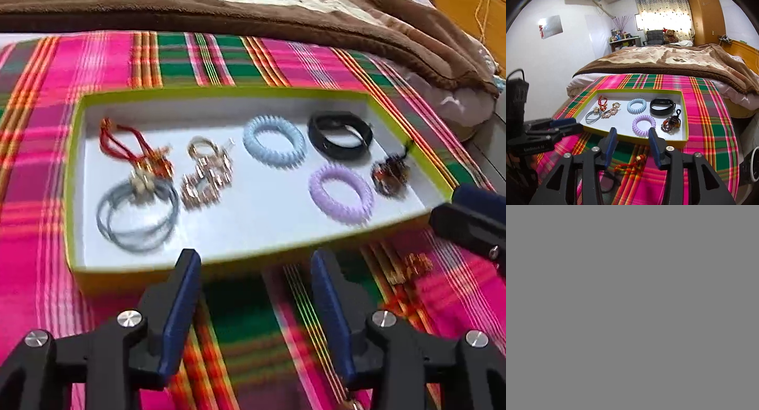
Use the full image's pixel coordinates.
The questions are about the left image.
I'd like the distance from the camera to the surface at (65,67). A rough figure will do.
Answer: 11 inches
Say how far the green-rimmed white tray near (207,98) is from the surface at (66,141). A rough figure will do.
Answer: 5 inches
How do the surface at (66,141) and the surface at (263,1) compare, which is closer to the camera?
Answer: the surface at (66,141)
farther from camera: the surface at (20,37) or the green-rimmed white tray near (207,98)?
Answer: the surface at (20,37)
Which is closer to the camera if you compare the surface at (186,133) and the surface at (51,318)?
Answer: the surface at (51,318)
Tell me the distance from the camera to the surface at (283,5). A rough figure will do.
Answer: 28 inches
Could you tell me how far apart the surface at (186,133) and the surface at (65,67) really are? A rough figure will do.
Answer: 7 inches
